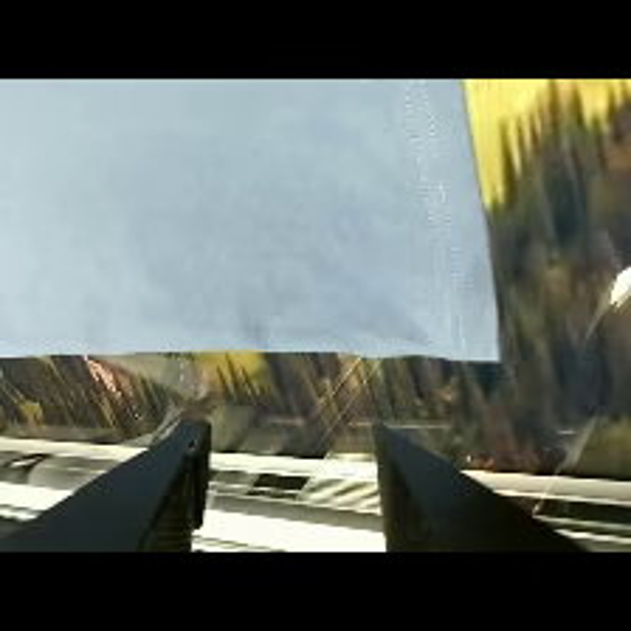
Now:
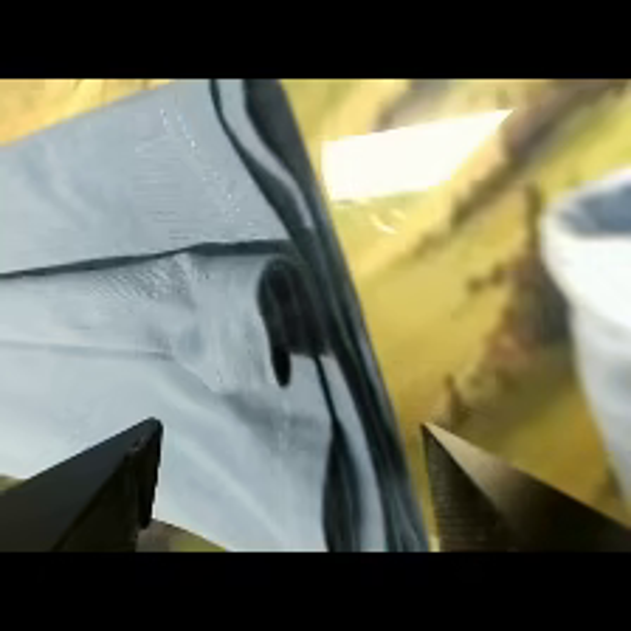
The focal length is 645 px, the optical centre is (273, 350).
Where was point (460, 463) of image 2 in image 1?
on the gripper
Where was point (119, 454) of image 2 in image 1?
on the gripper
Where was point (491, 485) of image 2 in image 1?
on the gripper
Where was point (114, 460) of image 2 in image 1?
on the gripper
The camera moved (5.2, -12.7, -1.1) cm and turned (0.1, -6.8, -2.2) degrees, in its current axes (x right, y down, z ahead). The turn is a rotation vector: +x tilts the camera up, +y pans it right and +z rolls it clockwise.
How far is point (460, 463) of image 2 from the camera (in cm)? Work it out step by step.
In image 1: it moves with the camera, so can't triangulate
Depth by eye ≈ 16.7 cm
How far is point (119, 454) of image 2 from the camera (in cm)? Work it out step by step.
In image 1: it moves with the camera, so can't triangulate
Depth by eye ≈ 16.5 cm
